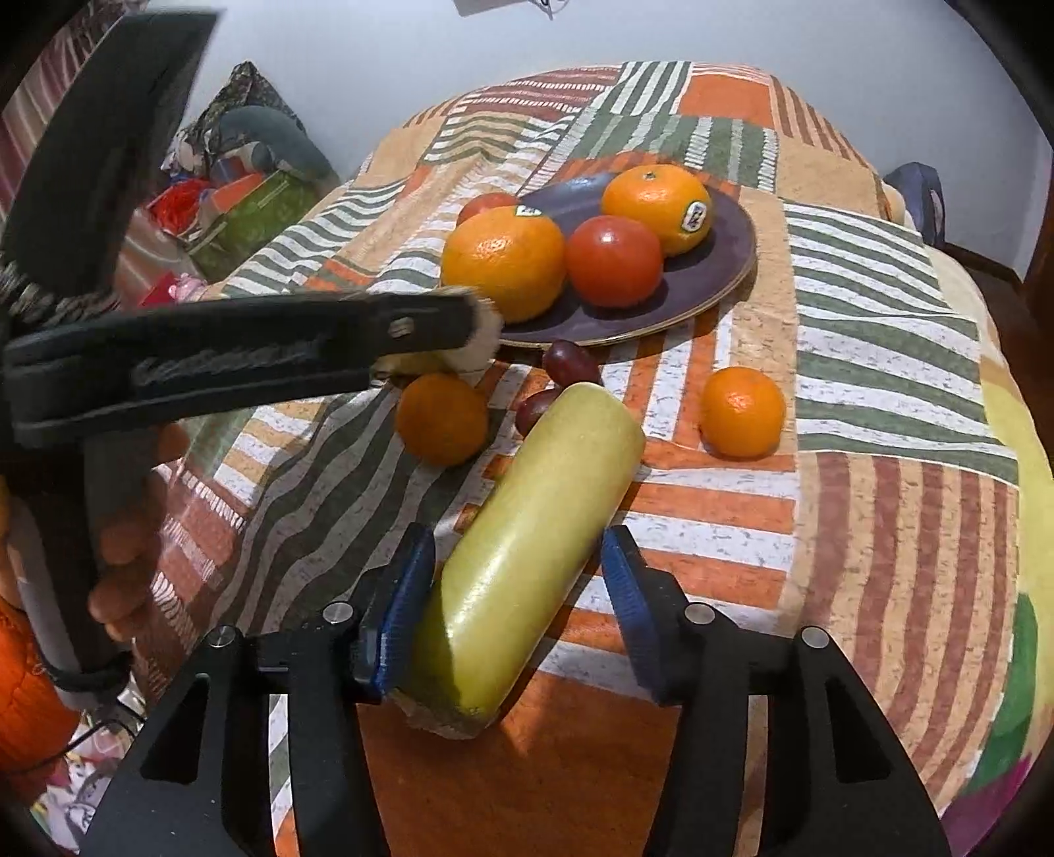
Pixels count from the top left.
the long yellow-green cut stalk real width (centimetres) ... 3
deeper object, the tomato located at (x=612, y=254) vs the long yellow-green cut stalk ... tomato
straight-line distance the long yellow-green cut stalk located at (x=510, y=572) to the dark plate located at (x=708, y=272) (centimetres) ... 15
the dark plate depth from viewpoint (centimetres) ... 16
